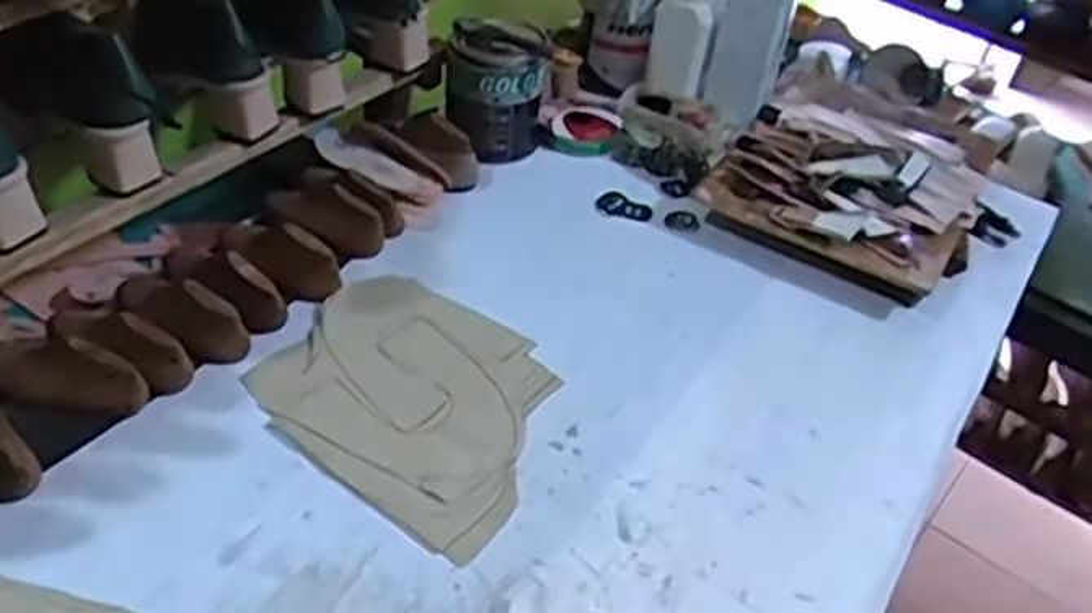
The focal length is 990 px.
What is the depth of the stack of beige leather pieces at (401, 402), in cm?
84.5
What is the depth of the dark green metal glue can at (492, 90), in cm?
110.5
